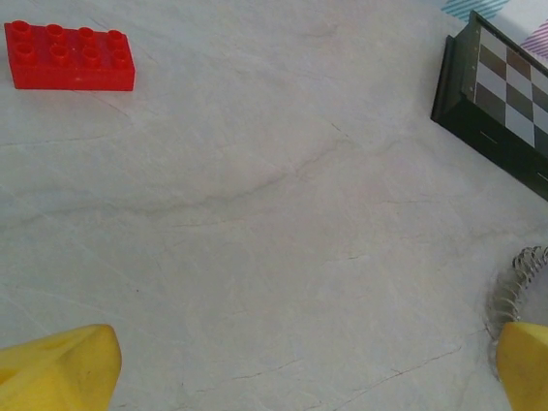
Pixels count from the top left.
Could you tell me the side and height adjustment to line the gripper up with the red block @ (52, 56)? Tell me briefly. Just 14.3 cm to the left and 5.2 cm up.
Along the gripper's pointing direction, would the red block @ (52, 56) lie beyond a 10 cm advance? Yes
